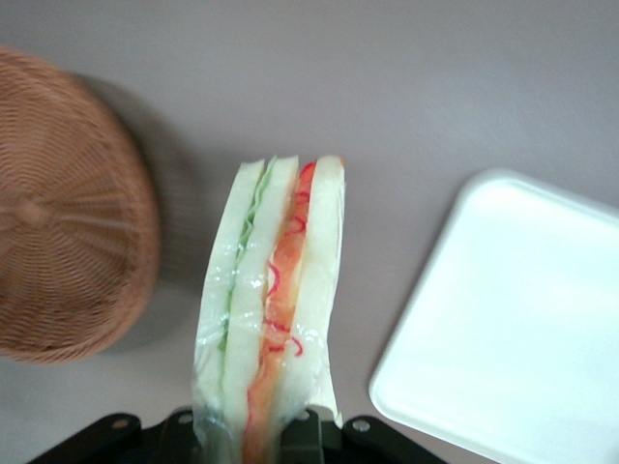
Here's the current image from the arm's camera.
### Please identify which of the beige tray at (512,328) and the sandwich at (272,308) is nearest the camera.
the sandwich

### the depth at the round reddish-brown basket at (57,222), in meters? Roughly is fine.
0.38 m

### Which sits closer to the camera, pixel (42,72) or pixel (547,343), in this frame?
pixel (42,72)

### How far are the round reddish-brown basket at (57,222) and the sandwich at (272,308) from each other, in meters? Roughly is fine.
0.36 m

